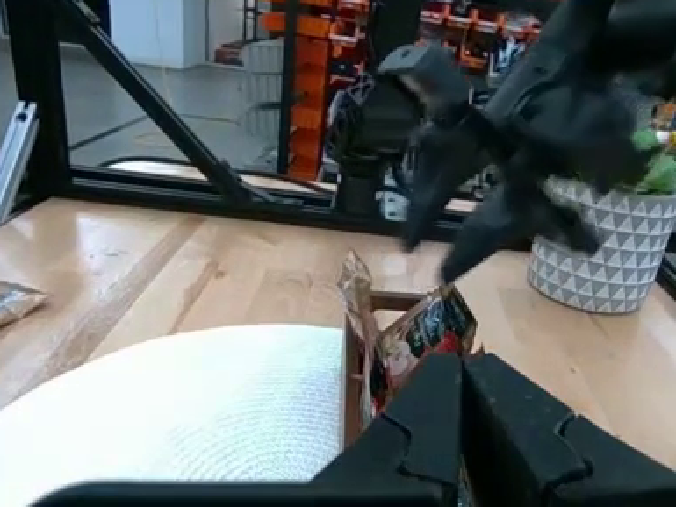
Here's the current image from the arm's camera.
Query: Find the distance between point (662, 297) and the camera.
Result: 0.591 m.
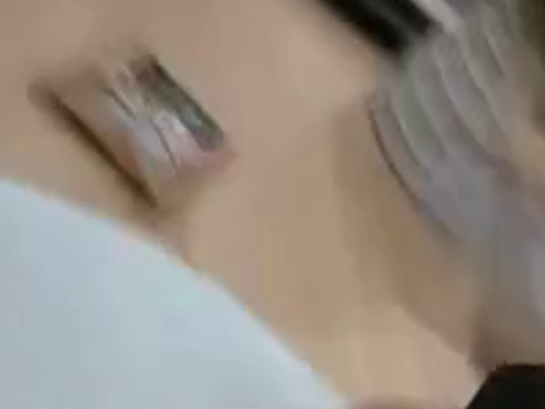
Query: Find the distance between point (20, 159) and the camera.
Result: 0.292 m.
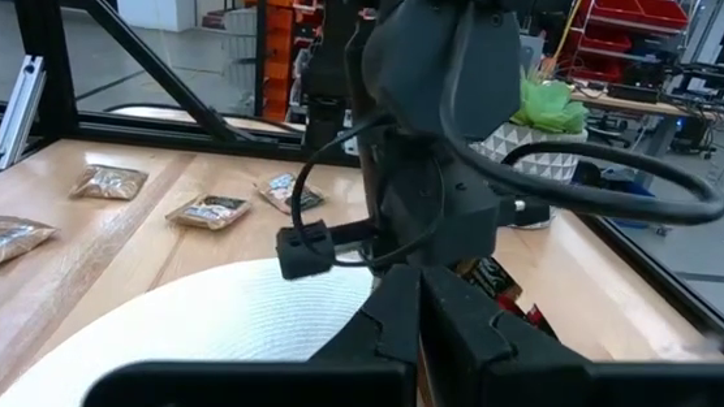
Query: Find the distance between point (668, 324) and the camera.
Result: 0.389 m.
